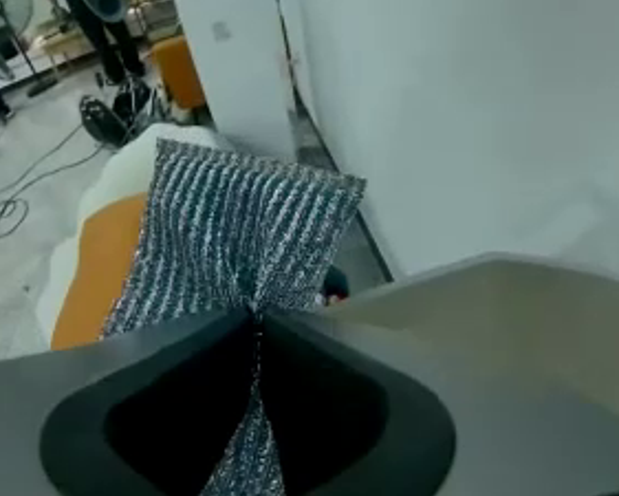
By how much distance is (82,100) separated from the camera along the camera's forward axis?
4.418 feet

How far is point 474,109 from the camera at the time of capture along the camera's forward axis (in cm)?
36.6

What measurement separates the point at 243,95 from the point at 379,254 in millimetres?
684

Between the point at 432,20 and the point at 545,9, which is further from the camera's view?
the point at 432,20

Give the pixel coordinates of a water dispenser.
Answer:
(230, 45)

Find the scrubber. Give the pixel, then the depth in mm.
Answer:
[230,234], 124 mm

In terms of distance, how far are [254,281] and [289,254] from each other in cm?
1.6

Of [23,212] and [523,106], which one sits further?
[23,212]

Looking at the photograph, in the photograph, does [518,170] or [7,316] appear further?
[7,316]

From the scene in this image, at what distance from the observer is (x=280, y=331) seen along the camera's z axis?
105 millimetres

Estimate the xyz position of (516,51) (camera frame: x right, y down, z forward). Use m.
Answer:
(0.207, -0.172, 0.260)

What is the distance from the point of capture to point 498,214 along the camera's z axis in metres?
0.404

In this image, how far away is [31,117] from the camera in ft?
7.228

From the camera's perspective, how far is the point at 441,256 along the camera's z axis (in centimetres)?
62.7

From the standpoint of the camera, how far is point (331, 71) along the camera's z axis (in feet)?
3.006

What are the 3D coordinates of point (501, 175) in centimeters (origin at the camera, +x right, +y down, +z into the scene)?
(22.8, -7.5, 36.8)

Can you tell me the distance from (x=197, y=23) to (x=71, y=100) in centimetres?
237.9

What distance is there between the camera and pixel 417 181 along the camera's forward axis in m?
0.621

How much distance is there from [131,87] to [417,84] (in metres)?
1.561
